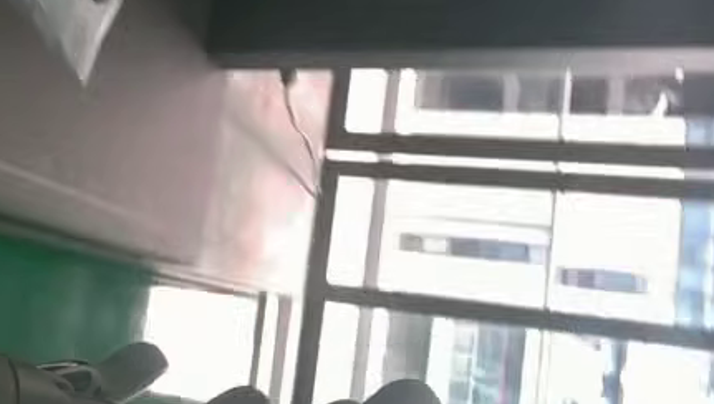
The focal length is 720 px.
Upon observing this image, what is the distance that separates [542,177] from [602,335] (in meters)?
0.350

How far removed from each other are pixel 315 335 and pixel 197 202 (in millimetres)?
1334

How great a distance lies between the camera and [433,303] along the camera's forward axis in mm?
1664

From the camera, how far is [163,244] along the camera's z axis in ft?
1.319

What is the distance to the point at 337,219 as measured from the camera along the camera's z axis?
1.745 m

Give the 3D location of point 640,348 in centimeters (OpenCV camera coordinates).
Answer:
(56.3, 29.8, 153.5)

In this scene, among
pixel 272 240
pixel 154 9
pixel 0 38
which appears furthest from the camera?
pixel 272 240

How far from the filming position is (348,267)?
1.727m

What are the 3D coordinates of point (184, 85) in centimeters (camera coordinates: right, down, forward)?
(-10.1, -6.8, 40.8)

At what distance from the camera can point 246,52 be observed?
42.0 cm

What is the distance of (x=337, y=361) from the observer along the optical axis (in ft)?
5.647

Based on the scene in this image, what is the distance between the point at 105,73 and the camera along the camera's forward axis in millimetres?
335

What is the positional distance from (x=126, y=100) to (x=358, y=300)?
1389mm

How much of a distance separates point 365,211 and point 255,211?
1.190 metres

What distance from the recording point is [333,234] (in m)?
1.742

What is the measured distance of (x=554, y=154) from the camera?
5.290 ft

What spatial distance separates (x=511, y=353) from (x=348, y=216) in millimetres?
478

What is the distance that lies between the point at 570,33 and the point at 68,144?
0.826 feet

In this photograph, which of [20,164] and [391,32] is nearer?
[20,164]

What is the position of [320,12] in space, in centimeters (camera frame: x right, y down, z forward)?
(-2.2, -10.8, 41.0)

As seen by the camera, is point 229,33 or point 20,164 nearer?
point 20,164

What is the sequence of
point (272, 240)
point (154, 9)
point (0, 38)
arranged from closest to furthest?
point (0, 38)
point (154, 9)
point (272, 240)
